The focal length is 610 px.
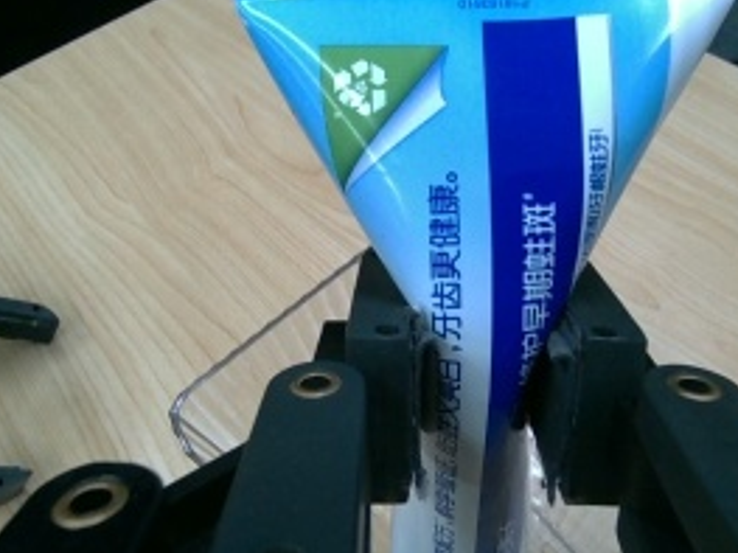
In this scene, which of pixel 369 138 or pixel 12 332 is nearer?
pixel 369 138

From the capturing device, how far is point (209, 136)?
0.39 meters

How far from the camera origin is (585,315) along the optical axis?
7.8 centimetres

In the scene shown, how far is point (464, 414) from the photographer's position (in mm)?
87

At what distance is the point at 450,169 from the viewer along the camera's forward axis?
74mm

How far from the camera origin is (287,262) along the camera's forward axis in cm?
32.1

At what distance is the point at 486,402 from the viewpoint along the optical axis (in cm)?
8.6

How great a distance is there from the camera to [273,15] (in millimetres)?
73

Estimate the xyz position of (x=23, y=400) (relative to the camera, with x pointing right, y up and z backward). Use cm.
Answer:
(-16.2, -5.8, -30.2)

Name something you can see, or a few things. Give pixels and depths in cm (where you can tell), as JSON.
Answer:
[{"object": "clear box", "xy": [234, 388]}, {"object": "tube", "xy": [486, 214], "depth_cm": 7.6}]

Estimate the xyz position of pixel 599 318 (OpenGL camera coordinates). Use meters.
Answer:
(0.030, -0.005, -0.077)

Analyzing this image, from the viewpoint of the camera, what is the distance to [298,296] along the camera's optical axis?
0.31 m

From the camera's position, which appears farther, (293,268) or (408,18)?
(293,268)

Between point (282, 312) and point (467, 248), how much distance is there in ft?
0.77

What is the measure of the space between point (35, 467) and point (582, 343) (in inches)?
11.08

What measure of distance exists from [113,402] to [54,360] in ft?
0.14

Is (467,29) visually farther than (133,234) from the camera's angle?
No
